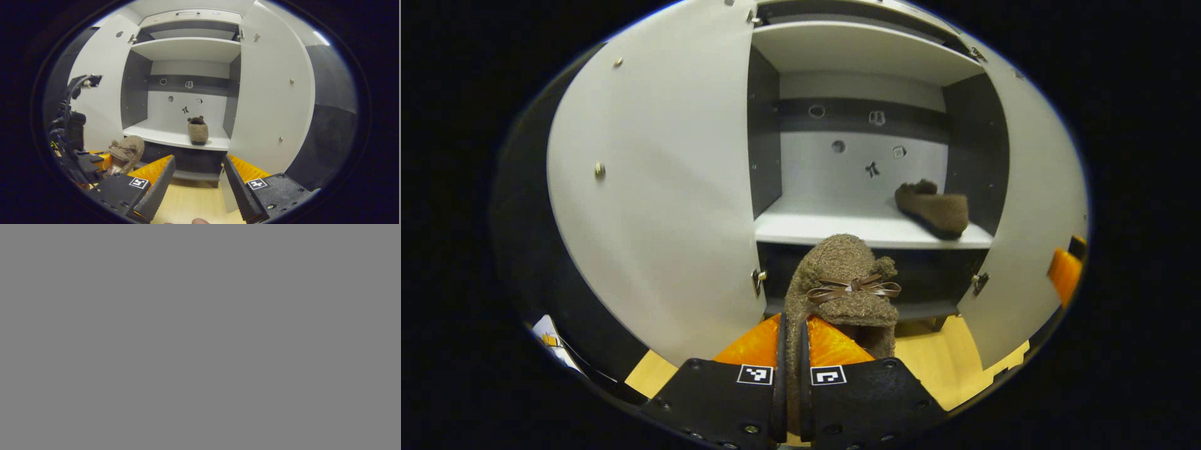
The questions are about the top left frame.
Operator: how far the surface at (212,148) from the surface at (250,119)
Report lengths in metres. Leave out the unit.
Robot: 0.193
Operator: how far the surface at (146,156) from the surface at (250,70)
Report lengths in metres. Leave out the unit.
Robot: 0.645
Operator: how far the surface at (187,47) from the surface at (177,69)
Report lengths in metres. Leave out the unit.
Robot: 0.221
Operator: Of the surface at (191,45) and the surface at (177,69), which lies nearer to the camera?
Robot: surface at (191,45)
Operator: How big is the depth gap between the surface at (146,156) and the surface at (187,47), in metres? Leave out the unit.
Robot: 0.081
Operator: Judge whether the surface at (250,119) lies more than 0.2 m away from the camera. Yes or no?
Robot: Yes.
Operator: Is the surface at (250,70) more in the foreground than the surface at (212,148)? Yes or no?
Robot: Yes.
